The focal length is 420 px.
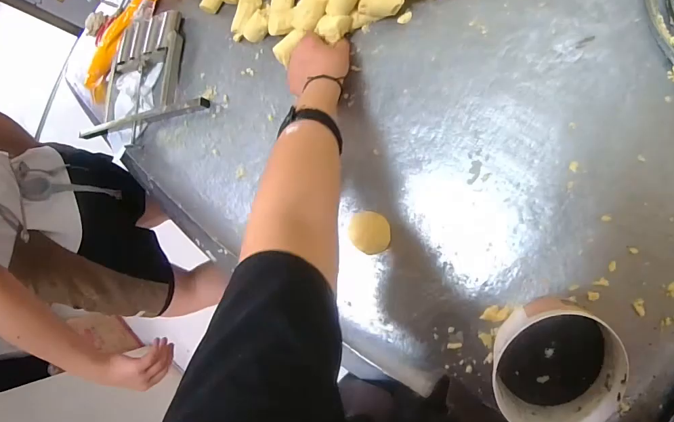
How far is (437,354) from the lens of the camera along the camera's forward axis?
51.6cm

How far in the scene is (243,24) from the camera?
0.62 m

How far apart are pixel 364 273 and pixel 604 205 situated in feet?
1.06

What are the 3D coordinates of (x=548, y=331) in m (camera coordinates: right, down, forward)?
(0.260, 0.155, 0.463)

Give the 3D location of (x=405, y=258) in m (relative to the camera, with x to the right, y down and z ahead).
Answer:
(0.089, 0.061, 0.539)

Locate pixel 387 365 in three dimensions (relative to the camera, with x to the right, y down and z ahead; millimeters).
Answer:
(60, 203, 526)

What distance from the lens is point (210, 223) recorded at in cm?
63.2

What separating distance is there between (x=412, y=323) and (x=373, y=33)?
40.8 centimetres

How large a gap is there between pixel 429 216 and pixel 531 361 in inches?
9.03

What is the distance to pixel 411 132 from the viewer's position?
1.757ft

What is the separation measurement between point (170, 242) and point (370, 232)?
0.73 meters

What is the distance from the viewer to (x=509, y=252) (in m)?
0.48

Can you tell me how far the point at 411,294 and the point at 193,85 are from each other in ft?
1.65

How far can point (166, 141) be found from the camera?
27.35 inches

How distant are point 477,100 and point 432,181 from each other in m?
0.12

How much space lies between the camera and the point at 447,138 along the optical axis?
0.52 meters

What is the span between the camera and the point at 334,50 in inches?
20.43

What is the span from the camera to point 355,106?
0.57 m
